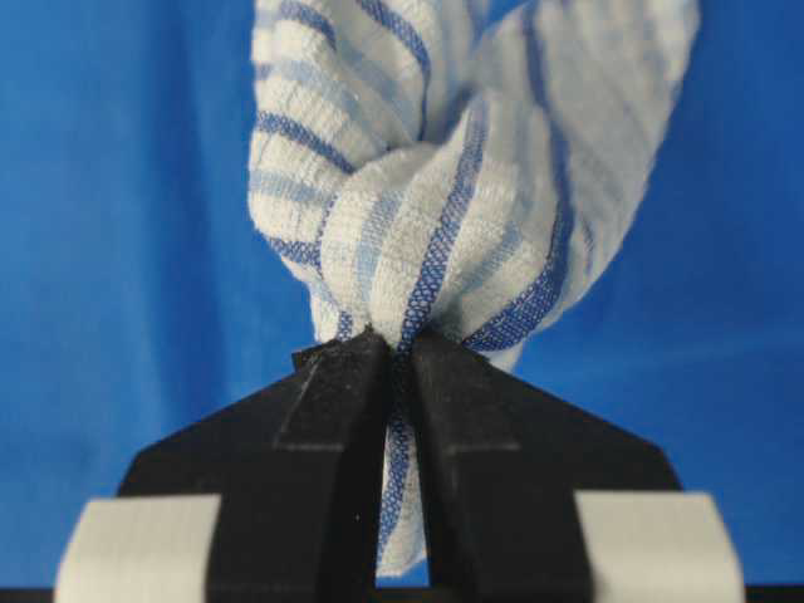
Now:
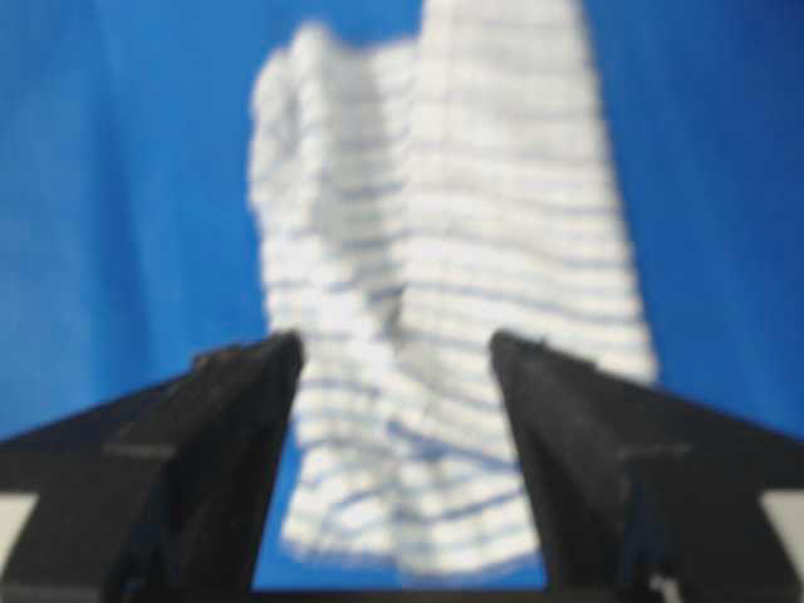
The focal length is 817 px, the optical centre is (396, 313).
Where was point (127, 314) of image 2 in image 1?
[178, 204]
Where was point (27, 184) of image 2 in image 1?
[73, 62]
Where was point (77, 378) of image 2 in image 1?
[121, 278]
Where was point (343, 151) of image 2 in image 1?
out of view
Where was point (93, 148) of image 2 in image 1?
[145, 19]
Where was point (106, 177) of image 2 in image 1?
[158, 50]
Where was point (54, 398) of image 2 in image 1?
[96, 301]
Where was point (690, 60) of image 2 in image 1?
out of view
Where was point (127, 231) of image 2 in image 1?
[180, 109]
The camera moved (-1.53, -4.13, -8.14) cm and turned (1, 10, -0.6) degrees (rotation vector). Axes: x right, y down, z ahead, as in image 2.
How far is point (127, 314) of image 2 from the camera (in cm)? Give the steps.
In image 1: (178, 204)
Lens distortion: small
With the camera's turn undone = (178, 204) rotated by (-1, -10, 0.6) degrees = (18, 209)
Shift in x = 18 − 127 = -109 px
Pixels from centre = 18 − 396 = -378 px
Depth = (focal length × move right − pixels from centre × move ahead) ÷ shift = (817 × (-1.53) − (-378) × (-8.14)) ÷ (-109) = (-1250.01 − 3076.92) ÷ (-109) = -4326.93 ÷ (-109) = 39.7 cm
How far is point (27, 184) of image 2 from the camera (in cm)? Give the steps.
In image 1: (73, 62)
Lens distortion: small
With the camera's turn undone = (73, 62) rotated by (-1, -10, 0.6) degrees = (-101, 51)
Shift in y = 51 − 184 = -133 px
Pixels from centre = 51 − 313 = -262 px
Depth = (focal length × move down − pixels from centre × move ahead) ÷ shift = (817 × (-4.13) − (-262) × (-8.14)) ÷ (-133) = (-3374.21 − 2132.68) ÷ (-133) = -5506.89 ÷ (-133) = 41.4 cm
